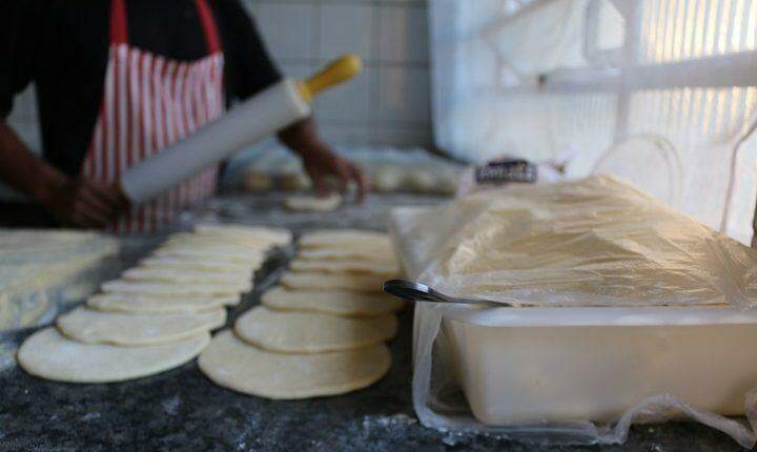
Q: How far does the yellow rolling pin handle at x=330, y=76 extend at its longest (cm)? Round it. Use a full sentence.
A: The span of the yellow rolling pin handle at x=330, y=76 along its longest direction is 9 cm.
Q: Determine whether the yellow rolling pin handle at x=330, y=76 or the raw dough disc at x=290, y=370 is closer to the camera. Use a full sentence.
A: Comparing how far the yellow rolling pin handle at x=330, y=76 and the raw dough disc at x=290, y=370 are from the camera, the nearer is the raw dough disc.
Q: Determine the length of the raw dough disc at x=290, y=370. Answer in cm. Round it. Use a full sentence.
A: In the real world, the longest dimension of the raw dough disc at x=290, y=370 is about 17 cm.
